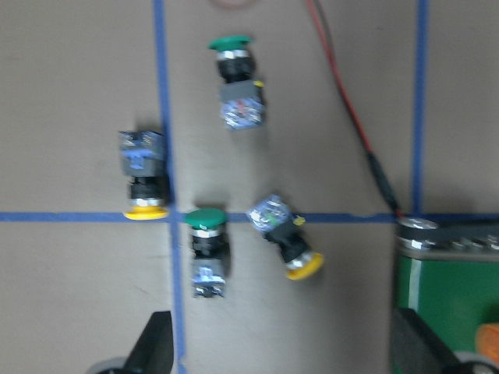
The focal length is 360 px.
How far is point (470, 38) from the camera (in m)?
0.332
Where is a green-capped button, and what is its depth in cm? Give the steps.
Position in the image: (205, 218)
Edges: (185, 218), (226, 218)
Apparent span = 226 − 185 = 41 px
Real span ≈ 3.8 cm
Distance = focal length × real span / apparent span = 360 × 3.8 / 41 = 33.4 cm
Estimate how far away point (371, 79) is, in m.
0.339
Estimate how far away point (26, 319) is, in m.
0.383
